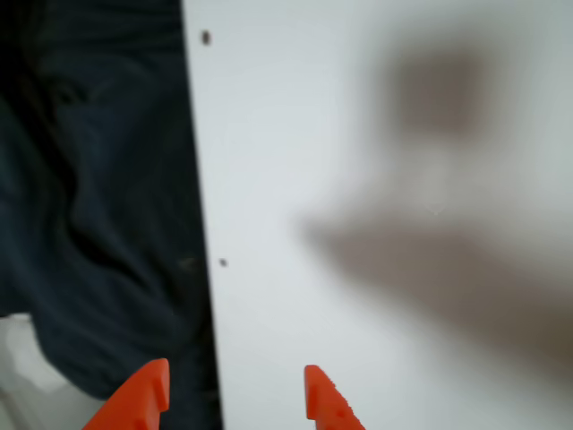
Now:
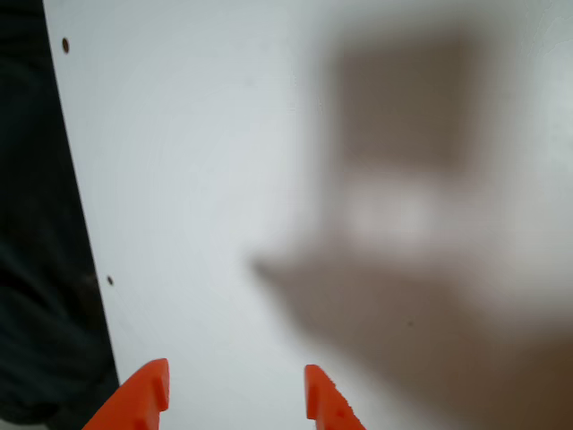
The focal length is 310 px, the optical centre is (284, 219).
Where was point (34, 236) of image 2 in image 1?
[138, 223]
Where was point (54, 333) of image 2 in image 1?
[147, 313]
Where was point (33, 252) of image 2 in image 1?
[136, 237]
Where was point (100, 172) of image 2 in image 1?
[235, 157]
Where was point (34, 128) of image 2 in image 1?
[146, 122]
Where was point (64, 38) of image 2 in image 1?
[210, 31]
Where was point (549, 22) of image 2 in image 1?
out of view
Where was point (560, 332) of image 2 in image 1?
out of view
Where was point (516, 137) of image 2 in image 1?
out of view
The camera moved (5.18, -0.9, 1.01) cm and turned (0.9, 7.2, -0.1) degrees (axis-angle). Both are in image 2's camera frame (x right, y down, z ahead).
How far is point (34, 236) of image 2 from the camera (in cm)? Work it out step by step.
In image 1: (138, 223)
Lens distortion: small
Without the rotation = (138, 223) rotated by (-0.9, -7.2, 0.1) degrees = (87, 228)
Shift in x = 87 − 34 = 53 px
Pixels from centre = 87 − 284 = -197 px
Depth = (focal length × move right − pixels from centre × move ahead) ÷ shift = (310 × 5.18 − (-197) × 1.01) ÷ 53 = (1605.8 − (-198.97)) ÷ 53 = 1804.77 ÷ 53 = 34.1 cm
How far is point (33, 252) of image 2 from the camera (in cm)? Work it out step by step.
In image 1: (136, 237)
Lens distortion: small
Without the rotation = (136, 237) rotated by (-0.9, -7.2, 0.1) degrees = (85, 243)
Shift in x = 85 − 33 = 52 px
Pixels from centre = 85 − 284 = -199 px
Depth = (focal length × move right − pixels from centre × move ahead) ÷ shift = (310 × 5.18 − (-199) × 1.01) ÷ 52 = (1605.8 − (-200.99)) ÷ 52 = 1806.79 ÷ 52 = 34.7 cm
